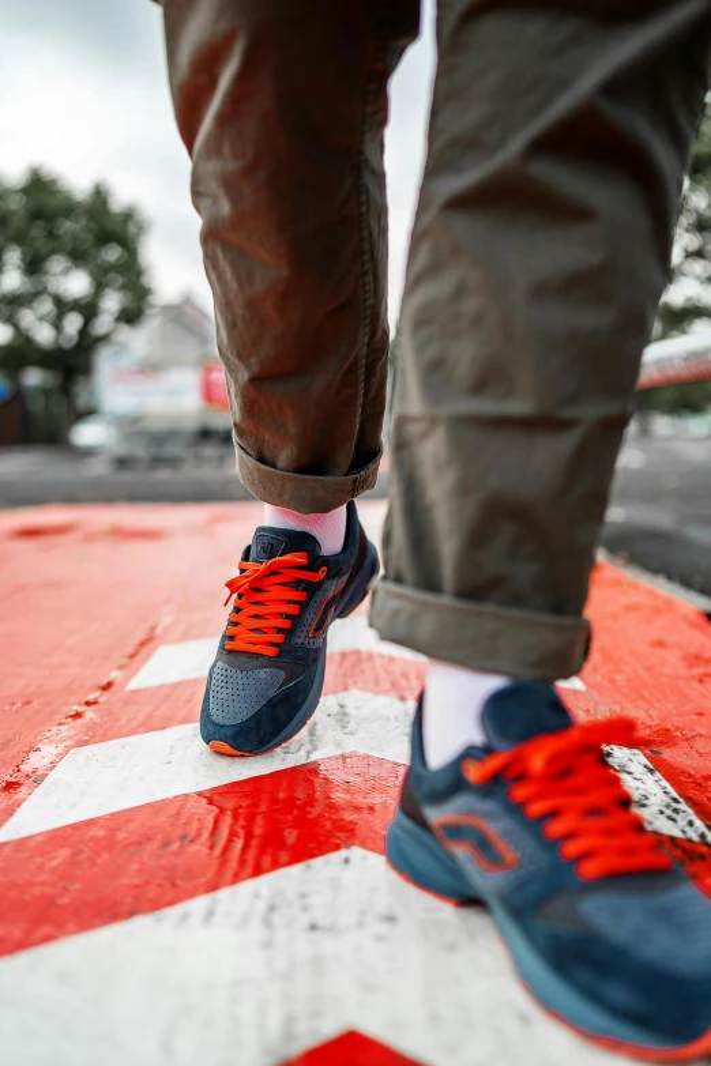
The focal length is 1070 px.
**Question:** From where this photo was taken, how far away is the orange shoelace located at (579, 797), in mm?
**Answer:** 672 millimeters

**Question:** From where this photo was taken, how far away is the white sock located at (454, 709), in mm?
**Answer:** 720 millimeters

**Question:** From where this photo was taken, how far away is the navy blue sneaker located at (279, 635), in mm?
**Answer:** 954 millimeters

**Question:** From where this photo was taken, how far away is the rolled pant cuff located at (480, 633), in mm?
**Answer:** 699 millimeters

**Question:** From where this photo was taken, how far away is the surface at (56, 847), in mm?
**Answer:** 794 millimeters

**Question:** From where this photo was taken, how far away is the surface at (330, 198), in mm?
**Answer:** 855 millimeters

